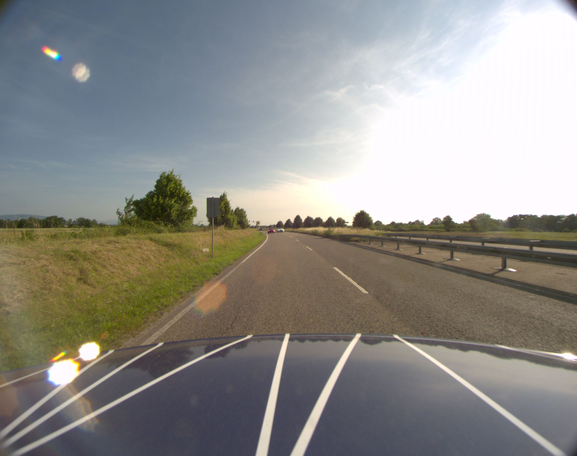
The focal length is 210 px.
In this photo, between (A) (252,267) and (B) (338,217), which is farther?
(B) (338,217)

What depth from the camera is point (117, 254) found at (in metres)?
6.40

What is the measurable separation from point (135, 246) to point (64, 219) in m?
2.25

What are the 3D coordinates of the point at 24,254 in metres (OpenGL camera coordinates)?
(-6.13, -0.60, -4.87)

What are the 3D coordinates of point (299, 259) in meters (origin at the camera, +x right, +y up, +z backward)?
(0.58, -1.59, -10.69)

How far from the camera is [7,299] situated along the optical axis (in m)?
3.46

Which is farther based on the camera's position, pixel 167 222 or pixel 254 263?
pixel 167 222

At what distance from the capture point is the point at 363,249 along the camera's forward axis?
557 inches

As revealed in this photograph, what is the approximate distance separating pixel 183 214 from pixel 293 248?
8.50 m

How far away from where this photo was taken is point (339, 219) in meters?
78.3

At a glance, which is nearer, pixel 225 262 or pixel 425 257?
pixel 225 262

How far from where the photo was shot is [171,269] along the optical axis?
23.4 ft

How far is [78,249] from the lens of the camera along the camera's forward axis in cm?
610

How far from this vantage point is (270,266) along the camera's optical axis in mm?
8875

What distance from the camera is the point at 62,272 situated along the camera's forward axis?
4.62 metres

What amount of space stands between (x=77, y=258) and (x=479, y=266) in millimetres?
12505

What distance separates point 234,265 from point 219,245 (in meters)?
4.81

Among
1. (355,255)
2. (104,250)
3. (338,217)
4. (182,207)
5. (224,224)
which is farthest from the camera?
(338,217)

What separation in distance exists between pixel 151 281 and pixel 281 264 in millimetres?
4938

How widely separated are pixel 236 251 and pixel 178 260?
5.03 meters

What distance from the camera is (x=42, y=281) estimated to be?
4139 mm

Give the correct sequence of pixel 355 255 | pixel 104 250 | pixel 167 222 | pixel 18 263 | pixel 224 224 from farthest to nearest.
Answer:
pixel 224 224, pixel 167 222, pixel 355 255, pixel 104 250, pixel 18 263

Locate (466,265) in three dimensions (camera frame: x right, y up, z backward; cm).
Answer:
(672, -142, -796)
